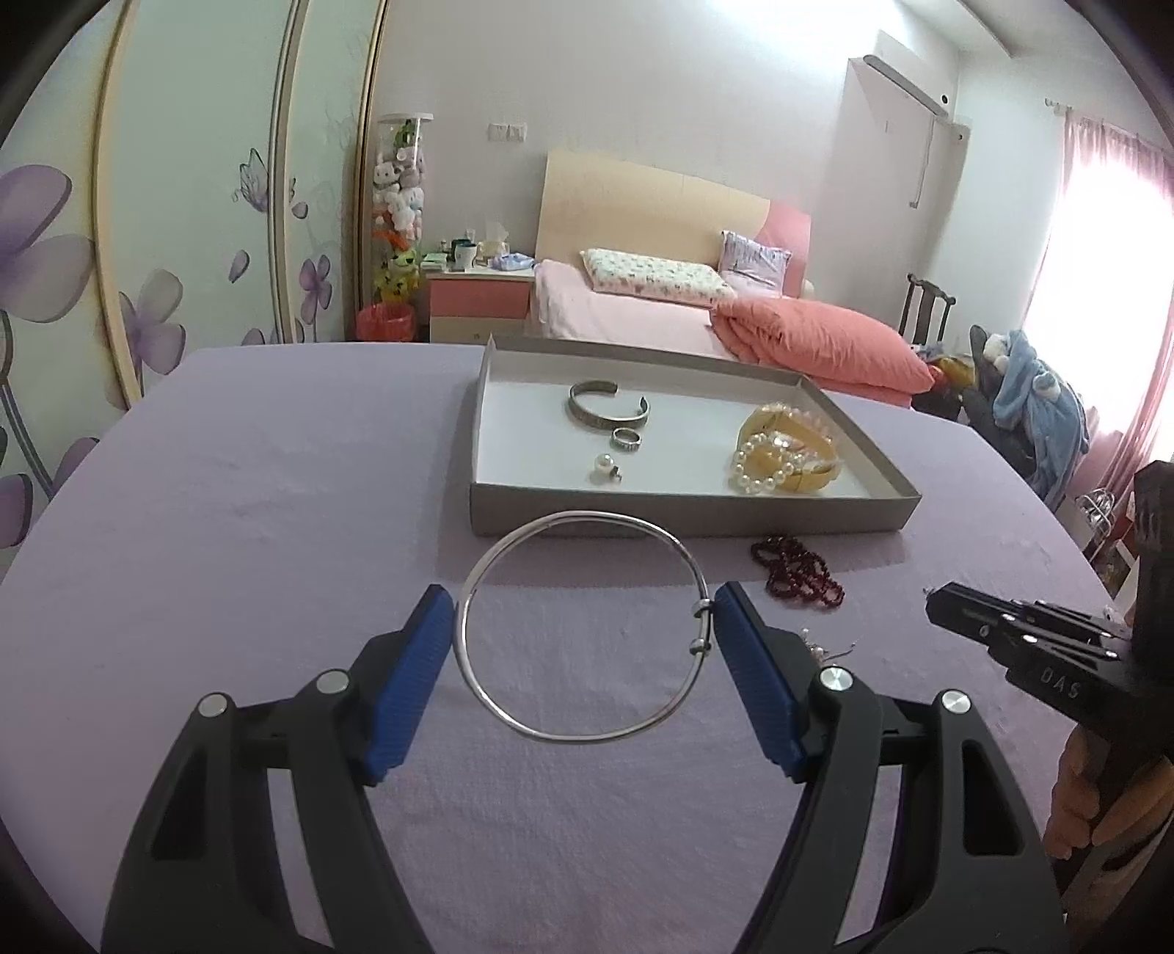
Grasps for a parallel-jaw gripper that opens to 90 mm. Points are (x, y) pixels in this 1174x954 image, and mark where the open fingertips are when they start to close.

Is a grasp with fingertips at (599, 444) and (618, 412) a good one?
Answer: Yes

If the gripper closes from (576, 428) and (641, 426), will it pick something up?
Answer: No

